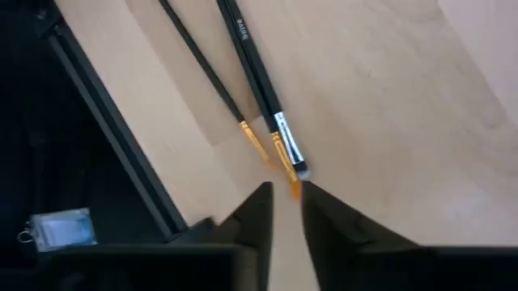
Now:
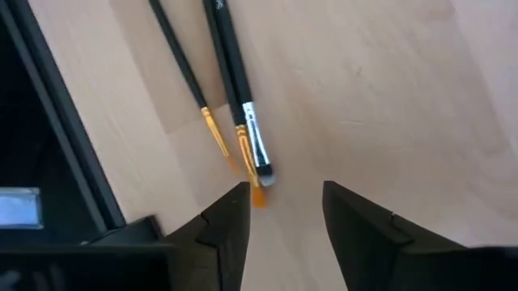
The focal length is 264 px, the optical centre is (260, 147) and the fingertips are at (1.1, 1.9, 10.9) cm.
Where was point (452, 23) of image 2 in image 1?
[442, 23]
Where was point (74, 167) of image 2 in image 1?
[138, 185]
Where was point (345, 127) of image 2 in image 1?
[363, 121]
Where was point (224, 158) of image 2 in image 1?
[264, 161]
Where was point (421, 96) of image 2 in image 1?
[424, 88]
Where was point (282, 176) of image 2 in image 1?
[316, 169]
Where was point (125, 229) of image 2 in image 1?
[188, 232]
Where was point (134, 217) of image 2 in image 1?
[194, 220]
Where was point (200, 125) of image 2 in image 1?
[240, 136]
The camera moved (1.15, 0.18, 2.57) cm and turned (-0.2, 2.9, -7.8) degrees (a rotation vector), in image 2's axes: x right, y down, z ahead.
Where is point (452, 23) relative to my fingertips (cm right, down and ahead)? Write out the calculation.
Match in image 1: (442, 23)
Lens distortion: small
With the camera's turn undone = (442, 23) rotated by (0.2, -2.9, 7.8) degrees = (438, 50)
Disparity in y = 50 - 23 = 27 px
Pixels from centre = 50 - 147 = -97 px
Depth = (focal length * move down - pixels from centre * move ahead) / disparity = (264 * 0.18 - (-97) * 2.57) / 27 = (47.52 - (-249.29)) / 27 = 296.81 / 27 = 11.0 cm
Right of the camera = (x - centre x) * depth / focal length = (452 - 260) * 11.0 / 264 = 8.0 cm
Down from the camera = (y - centre y) * depth / focal length = (23 - 147) * 11.0 / 264 = -5.2 cm
Offset = (right, down, depth) - fingertips = (8.0, -5.2, 11.0) - (1.1, 1.9, 10.9) = (6.9, -7.1, 0.1) cm
Between the fingers? no
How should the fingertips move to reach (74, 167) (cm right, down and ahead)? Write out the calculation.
Match in image 1: (138, 185)
Lens distortion: small
With the camera's turn undone = (138, 185) rotated by (0.2, -2.9, 7.8) degrees = (117, 167)
Disparity in x = 117 - 74 = 43 px
Pixels from centre = 117 - 260 = -143 px
Depth = (focal length * move right - pixels from centre * move ahead) / disparity = (264 * 1.15 - (-143) * 2.57) / 43 = (303.6 - (-367.51)) / 43 = 671.11 / 43 = 15.6 cm
Right of the camera = (x - centre x) * depth / focal length = (74 - 260) * 15.6 / 264 = -11.0 cm
Down from the camera = (y - centre y) * depth / focal length = (167 - 147) * 15.6 / 264 = 1.2 cm
Offset = (right, down, depth) - fingertips = (-11.0, 1.2, 15.6) - (1.1, 1.9, 10.9) = (-12.1, -0.7, 4.7) cm
Between the fingers? no
